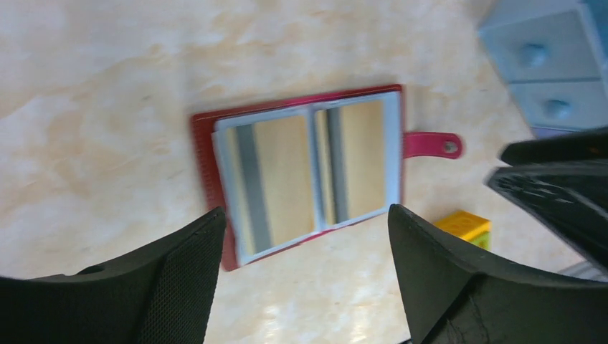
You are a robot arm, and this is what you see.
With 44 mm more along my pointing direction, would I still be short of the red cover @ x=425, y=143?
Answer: Yes
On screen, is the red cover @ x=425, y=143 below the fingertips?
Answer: No
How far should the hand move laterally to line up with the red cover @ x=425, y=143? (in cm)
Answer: right by 9.7
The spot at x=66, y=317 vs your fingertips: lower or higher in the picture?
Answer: Lower
